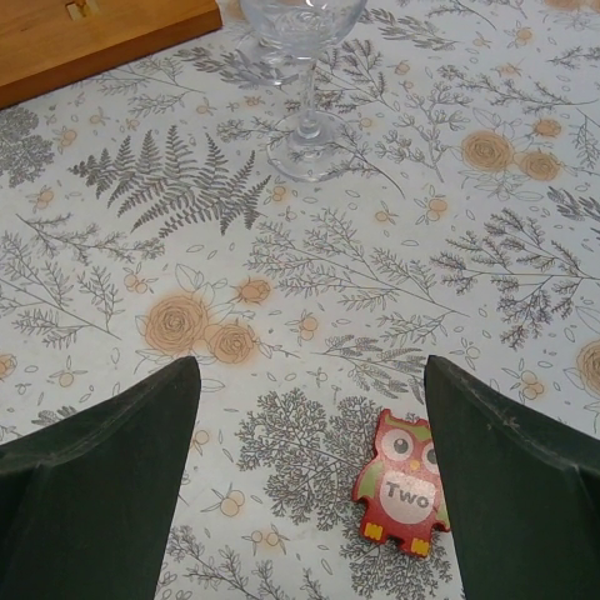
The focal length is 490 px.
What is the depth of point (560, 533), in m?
0.067
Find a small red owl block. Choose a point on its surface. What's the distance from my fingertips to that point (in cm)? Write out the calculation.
Where the fingertips would meet: pixel (310, 368), depth ≈ 14.9 cm
Small red owl block: pixel (399, 486), depth ≈ 26.5 cm
Forward = object depth - fingertip depth = 26.5 - 14.9 = 11.6 cm
Right of the fingertips ≈ 4.7 cm
Down from the fingertips ≈ 7.9 cm
Straight-line distance = √(forward² + right² + down²) = √(11.6² + 4.7² + 7.9²) = 14.8 cm
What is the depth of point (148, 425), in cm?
10.5
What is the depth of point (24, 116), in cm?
40.4
